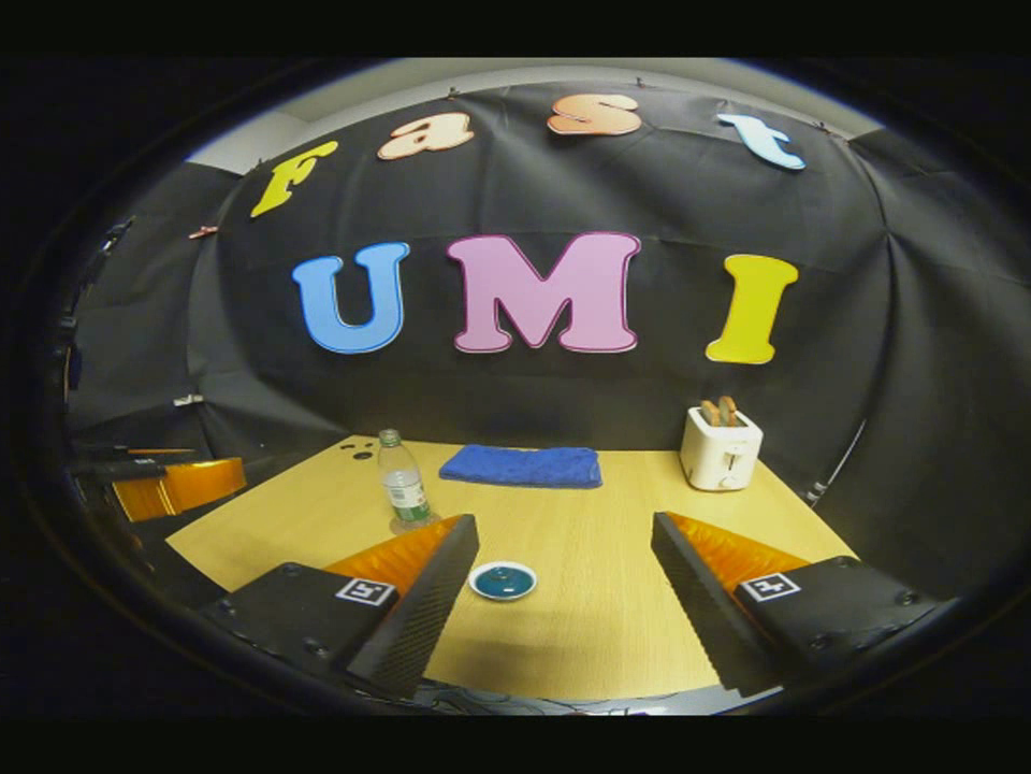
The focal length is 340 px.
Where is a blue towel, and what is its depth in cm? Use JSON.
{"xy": [562, 469], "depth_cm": 74.4}
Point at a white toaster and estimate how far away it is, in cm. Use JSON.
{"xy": [719, 453], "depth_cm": 59.8}
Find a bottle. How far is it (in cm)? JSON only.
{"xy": [400, 471], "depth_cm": 46.4}
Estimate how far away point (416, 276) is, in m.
0.68
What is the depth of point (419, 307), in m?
0.71
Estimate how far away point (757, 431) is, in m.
0.61
